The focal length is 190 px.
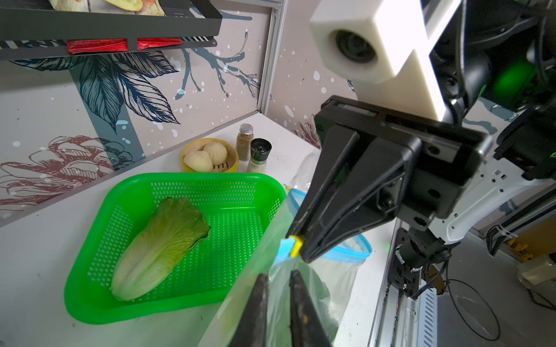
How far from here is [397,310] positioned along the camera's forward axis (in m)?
0.453

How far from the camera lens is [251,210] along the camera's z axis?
21.69 inches

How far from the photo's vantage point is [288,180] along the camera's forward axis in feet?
2.197

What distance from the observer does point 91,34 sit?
0.282 meters

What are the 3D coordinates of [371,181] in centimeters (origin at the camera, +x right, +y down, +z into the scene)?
(5.2, 0.6, 10.7)

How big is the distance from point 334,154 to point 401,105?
46 mm

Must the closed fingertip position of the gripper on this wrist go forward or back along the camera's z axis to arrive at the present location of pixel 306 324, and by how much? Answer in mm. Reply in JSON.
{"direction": "back", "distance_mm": 31}

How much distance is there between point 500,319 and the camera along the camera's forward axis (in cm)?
48.8

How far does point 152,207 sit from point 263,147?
31.0 centimetres

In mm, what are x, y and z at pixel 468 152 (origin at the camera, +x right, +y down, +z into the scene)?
(99, -8, 100)

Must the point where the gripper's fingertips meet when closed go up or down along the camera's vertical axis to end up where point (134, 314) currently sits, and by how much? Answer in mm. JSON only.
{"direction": "down", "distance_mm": 141}

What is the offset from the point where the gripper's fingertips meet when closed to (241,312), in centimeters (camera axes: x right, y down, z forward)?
(-2.0, 2.2, 1.1)

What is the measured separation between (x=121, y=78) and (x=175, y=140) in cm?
23.9

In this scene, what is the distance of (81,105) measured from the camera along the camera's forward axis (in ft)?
1.492

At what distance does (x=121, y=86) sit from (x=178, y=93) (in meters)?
0.163

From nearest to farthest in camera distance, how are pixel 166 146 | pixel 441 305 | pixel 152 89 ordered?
pixel 441 305, pixel 152 89, pixel 166 146

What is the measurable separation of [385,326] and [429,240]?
204 millimetres

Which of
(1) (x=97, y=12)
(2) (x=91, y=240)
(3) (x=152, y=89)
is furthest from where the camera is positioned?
(3) (x=152, y=89)

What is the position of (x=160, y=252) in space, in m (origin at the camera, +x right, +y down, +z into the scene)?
(-0.203, 0.135, 0.340)

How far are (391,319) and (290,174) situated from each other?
1.460ft

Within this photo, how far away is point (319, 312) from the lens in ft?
0.466

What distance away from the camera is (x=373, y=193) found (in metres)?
0.110

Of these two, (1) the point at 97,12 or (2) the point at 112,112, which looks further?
(2) the point at 112,112

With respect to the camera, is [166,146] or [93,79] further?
[166,146]

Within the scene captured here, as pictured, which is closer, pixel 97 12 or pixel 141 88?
pixel 97 12

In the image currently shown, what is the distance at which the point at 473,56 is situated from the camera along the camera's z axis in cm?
13.9

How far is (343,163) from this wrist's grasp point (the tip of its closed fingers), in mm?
76
